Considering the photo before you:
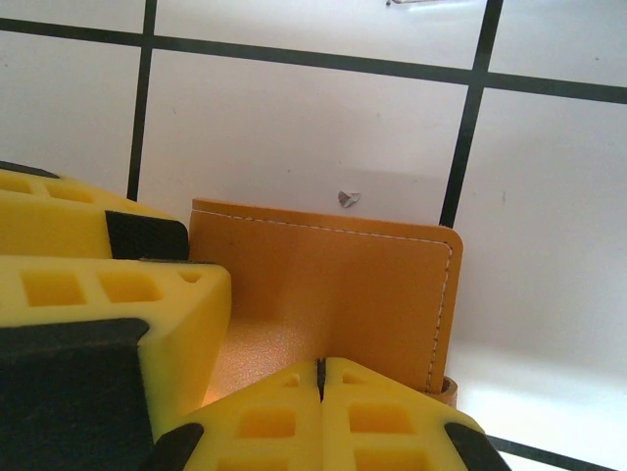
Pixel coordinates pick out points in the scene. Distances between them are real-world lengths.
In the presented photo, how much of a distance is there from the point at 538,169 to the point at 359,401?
0.077 m

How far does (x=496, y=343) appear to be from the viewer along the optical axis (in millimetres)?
110

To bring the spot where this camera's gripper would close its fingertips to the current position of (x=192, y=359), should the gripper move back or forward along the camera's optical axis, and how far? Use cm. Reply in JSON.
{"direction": "back", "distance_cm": 2.2}

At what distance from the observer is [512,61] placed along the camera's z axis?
10.0 cm

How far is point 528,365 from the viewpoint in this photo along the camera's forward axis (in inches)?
4.27

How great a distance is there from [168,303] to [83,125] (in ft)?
0.308

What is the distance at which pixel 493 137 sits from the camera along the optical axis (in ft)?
0.339

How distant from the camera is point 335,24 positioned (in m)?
0.108

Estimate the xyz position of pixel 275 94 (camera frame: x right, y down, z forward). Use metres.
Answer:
(-0.011, -0.043, 0.114)

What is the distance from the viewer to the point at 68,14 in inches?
4.93

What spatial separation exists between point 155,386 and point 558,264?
10.2 centimetres

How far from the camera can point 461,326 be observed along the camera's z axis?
0.364 feet

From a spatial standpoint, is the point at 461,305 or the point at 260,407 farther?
the point at 461,305

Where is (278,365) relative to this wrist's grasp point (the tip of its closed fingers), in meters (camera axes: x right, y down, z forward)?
(-0.011, -0.001, 0.011)

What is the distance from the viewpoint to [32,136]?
13.4 centimetres

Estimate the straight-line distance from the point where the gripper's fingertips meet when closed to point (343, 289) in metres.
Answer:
0.023

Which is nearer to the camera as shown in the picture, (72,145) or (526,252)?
(526,252)

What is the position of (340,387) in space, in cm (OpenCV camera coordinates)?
(0.5, 2.9, 7.6)

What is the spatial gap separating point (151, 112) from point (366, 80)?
0.225ft

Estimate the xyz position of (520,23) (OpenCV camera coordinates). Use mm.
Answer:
(54, -56, 99)

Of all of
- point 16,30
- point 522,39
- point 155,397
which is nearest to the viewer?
point 155,397

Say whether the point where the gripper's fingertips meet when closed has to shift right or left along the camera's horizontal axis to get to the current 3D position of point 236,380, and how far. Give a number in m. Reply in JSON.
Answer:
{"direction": "left", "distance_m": 0.023}

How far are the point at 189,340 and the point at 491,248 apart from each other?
0.270 feet

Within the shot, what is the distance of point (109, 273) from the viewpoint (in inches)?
2.72

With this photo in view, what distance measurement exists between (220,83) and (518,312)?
0.359 feet

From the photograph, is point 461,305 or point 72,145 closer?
point 461,305

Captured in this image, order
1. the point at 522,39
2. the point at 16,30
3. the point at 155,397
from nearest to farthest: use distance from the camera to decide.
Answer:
the point at 155,397
the point at 522,39
the point at 16,30
